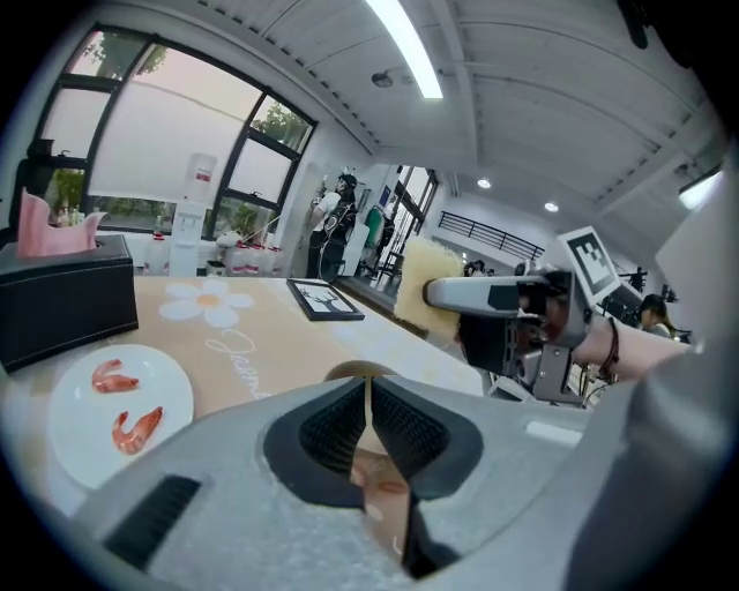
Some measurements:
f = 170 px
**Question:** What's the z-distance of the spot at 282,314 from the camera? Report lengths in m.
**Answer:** About 0.329m.

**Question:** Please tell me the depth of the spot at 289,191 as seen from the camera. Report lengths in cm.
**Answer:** About 232.0cm.

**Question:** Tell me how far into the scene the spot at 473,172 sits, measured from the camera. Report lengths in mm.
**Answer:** About 2129mm.

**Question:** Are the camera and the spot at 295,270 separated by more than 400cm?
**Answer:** No.

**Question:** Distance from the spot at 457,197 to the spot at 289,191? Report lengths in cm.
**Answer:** About 479.2cm.

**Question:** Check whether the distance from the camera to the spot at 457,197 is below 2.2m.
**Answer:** No.

